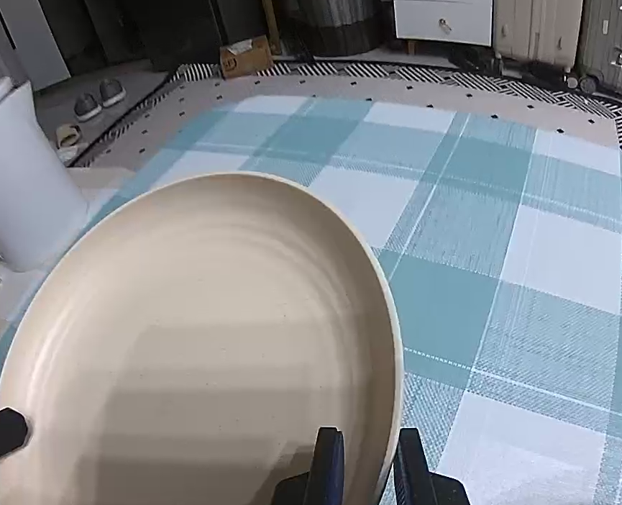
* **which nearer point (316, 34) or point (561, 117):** point (561, 117)
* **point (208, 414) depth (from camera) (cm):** 15
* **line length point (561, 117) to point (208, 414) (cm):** 151
